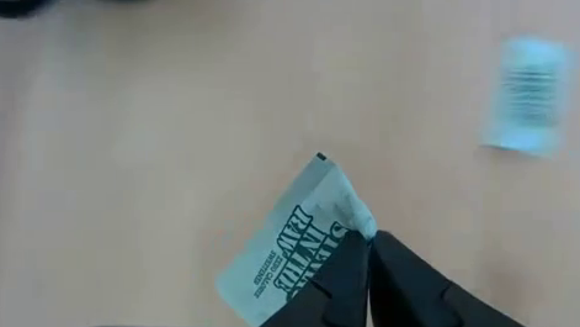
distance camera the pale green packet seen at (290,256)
Approx. 0.11 meters
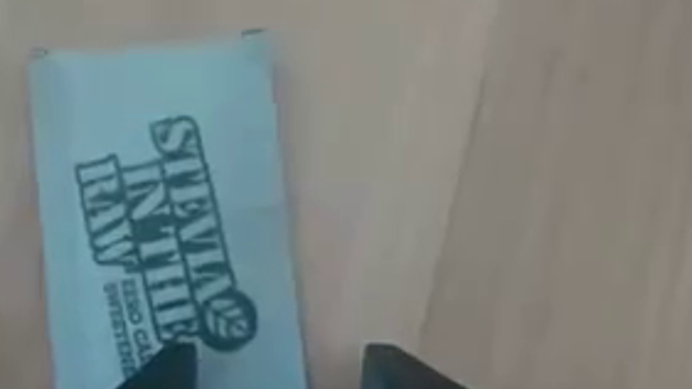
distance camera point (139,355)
Approx. 0.11 meters
